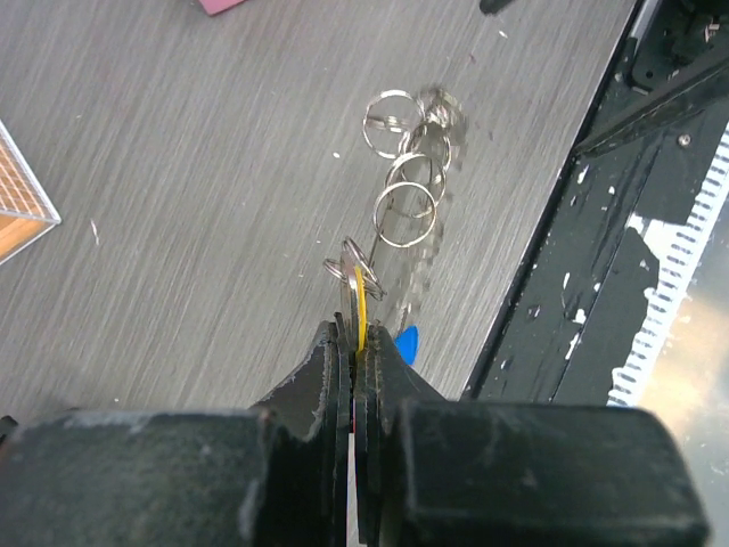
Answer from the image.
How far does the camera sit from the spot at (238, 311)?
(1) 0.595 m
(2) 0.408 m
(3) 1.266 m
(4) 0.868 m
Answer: 2
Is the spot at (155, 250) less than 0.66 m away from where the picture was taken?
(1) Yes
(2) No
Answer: 1
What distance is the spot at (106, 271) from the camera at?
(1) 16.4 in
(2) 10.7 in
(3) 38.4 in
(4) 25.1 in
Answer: 1
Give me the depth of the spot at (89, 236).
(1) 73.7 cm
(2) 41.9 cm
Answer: 2
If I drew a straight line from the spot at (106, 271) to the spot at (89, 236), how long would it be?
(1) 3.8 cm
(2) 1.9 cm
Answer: 1
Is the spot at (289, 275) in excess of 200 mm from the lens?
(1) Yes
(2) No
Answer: 1
